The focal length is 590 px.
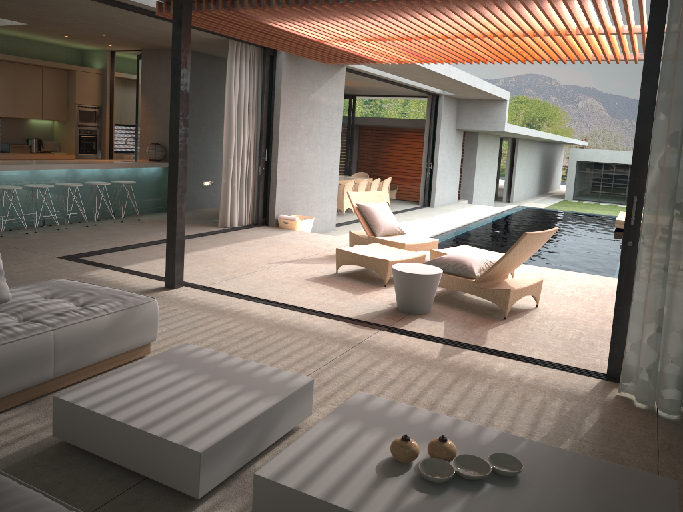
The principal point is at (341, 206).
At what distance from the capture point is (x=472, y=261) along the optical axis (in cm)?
581

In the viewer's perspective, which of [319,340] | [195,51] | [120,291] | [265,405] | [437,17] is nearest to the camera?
[265,405]

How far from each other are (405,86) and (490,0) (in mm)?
9949

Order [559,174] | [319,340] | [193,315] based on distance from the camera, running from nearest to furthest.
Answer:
1. [319,340]
2. [193,315]
3. [559,174]

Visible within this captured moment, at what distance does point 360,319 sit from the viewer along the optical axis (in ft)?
16.8

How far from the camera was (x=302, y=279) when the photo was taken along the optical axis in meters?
6.41

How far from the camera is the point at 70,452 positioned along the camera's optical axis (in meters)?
2.75

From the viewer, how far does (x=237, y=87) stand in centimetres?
927

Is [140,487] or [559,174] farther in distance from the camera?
[559,174]

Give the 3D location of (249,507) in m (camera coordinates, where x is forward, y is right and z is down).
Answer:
(2.43, -0.38, 1.24)

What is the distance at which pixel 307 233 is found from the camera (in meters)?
9.51

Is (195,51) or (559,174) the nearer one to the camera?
(195,51)

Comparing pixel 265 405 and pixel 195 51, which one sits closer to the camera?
pixel 265 405

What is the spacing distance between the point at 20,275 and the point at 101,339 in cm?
283

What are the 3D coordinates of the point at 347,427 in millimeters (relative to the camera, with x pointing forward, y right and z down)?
(2638, 28, 990)

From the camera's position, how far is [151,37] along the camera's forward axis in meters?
9.44

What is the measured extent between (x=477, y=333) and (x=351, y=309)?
3.77 feet

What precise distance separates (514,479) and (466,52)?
6.37 m

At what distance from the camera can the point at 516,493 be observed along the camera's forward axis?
2.22 m

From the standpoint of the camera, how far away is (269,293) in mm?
5766

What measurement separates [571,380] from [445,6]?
3285 millimetres

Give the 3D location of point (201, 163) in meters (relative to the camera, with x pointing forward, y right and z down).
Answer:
(11.31, -2.69, -0.82)

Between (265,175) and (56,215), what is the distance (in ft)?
10.7
